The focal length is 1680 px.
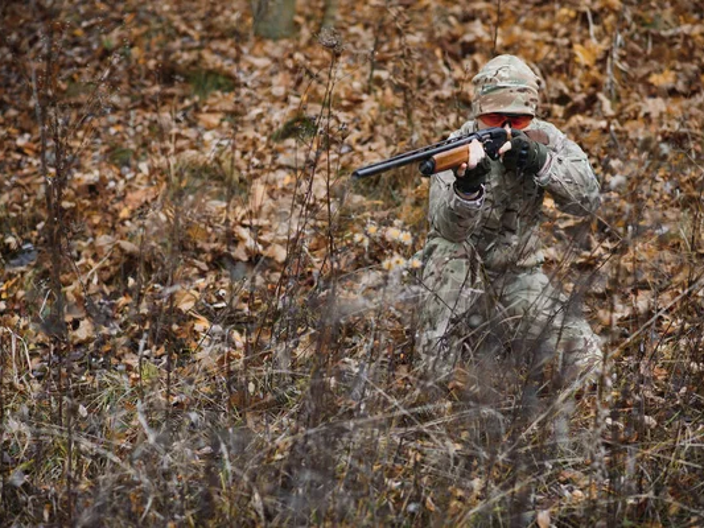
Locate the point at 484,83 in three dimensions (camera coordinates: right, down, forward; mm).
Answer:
(507, -692, 6436)

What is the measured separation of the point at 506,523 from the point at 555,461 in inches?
16.4

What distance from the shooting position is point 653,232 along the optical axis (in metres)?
7.15

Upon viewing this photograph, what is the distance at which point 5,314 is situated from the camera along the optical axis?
27.5 ft

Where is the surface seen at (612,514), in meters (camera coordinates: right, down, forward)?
(0.79, 0.76, 5.09)

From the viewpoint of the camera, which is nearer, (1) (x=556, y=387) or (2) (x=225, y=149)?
(1) (x=556, y=387)

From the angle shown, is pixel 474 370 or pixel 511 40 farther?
pixel 511 40

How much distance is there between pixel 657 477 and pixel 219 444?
1.40 meters

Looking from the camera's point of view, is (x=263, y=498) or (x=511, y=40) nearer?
(x=263, y=498)

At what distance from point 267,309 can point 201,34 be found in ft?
26.8

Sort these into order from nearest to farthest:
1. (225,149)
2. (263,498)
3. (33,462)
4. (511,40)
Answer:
1. (263,498)
2. (33,462)
3. (225,149)
4. (511,40)

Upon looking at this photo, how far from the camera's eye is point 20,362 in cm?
732

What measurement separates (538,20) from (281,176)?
3.52m

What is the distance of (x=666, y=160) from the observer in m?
10.1

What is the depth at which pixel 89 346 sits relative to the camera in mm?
7958

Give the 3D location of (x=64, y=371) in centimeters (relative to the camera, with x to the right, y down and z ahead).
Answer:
(-128, 48, 744)

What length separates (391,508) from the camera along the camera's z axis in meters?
5.06

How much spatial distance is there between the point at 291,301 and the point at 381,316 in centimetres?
98

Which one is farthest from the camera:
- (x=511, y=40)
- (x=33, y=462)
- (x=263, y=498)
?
(x=511, y=40)

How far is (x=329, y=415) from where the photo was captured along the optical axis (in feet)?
17.3

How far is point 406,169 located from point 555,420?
14.9 ft

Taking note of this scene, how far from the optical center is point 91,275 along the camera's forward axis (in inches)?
355

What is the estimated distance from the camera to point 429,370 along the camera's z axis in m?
5.80
